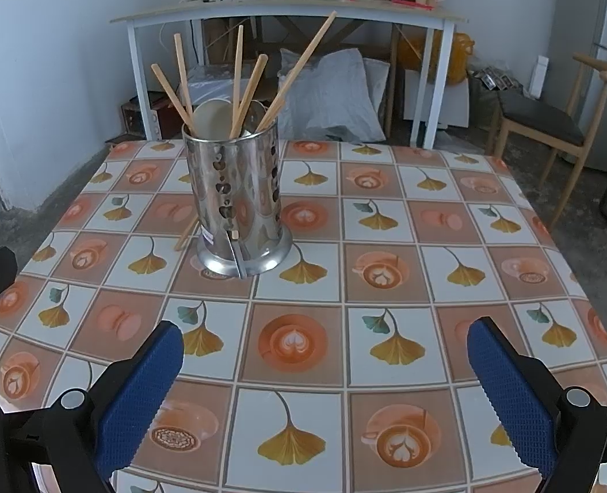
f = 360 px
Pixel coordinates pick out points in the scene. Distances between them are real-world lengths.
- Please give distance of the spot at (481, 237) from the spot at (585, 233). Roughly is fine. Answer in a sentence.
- In the real scene, the spot at (481, 237) and the spot at (585, 233) are separated by 1.2 m, point to point.
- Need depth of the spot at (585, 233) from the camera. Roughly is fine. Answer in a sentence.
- The estimated depth of the spot at (585, 233) from the camera is 1.1 m.
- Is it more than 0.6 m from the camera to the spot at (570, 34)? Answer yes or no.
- Yes.
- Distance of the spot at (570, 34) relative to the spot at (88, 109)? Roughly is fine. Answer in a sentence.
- From the spot at (88, 109) to the spot at (570, 34) it is 2.7 m.
